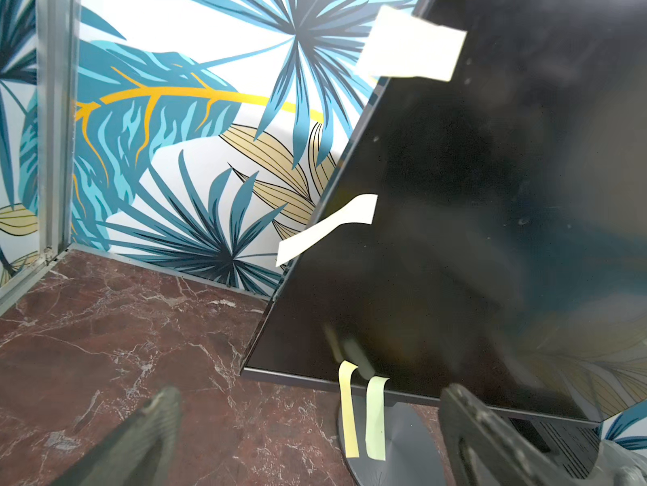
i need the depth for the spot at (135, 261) 52.7 centimeters.
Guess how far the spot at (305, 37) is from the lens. 42.5 centimeters.
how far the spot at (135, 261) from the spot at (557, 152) 63.7 centimeters.
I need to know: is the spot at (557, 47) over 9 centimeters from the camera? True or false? True.
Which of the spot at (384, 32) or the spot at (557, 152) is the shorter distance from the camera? The spot at (384, 32).
